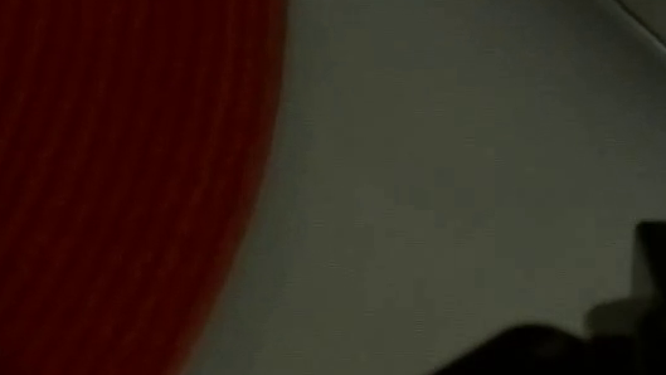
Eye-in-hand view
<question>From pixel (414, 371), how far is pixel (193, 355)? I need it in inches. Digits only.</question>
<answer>2</answer>
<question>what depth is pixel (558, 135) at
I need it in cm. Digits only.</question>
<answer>23</answer>
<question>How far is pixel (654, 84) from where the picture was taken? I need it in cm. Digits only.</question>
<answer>24</answer>
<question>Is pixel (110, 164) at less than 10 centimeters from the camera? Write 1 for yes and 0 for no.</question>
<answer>0</answer>
